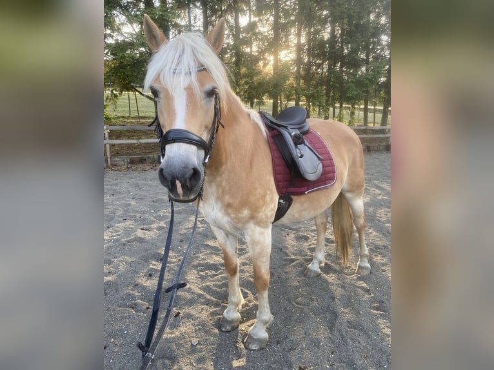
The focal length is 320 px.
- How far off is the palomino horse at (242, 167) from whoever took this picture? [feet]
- Roughly 5.6 ft
